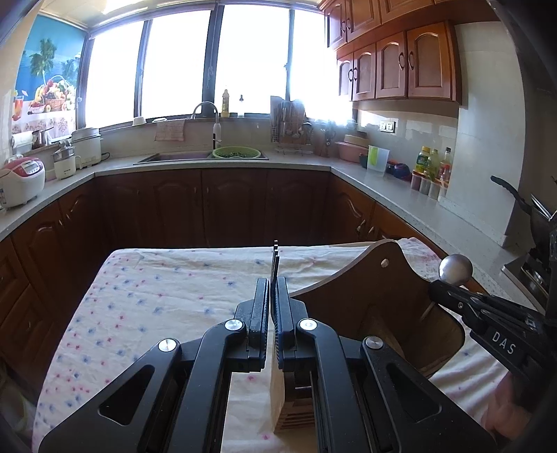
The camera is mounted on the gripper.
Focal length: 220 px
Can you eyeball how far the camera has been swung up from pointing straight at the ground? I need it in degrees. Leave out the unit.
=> 63
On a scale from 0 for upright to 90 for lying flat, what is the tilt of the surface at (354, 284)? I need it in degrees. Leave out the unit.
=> 12
